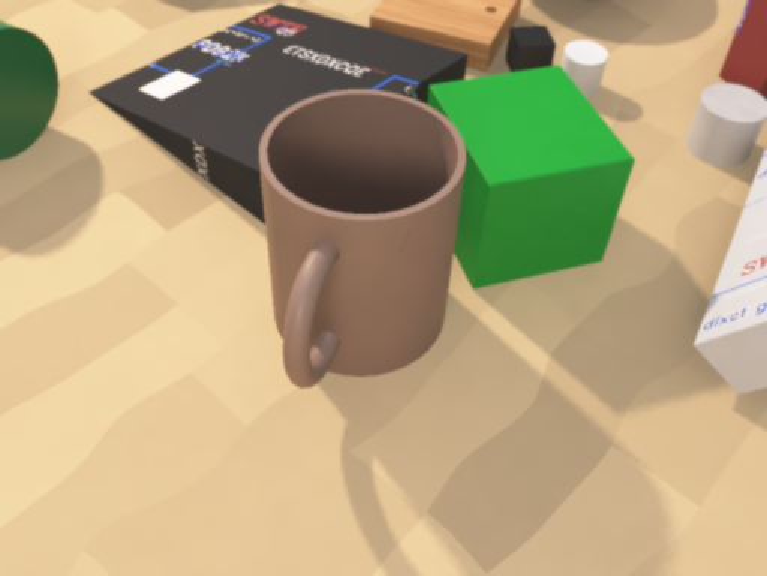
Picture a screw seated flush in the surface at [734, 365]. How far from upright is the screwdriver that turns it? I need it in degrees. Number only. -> 90
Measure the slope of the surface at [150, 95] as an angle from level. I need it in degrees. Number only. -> 12
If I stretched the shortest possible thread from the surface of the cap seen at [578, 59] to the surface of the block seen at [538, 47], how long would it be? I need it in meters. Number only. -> 0.006
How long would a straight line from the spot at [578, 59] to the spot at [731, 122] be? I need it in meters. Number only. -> 0.095
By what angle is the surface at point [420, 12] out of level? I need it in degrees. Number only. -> 0
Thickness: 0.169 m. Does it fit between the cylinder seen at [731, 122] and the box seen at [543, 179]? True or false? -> false
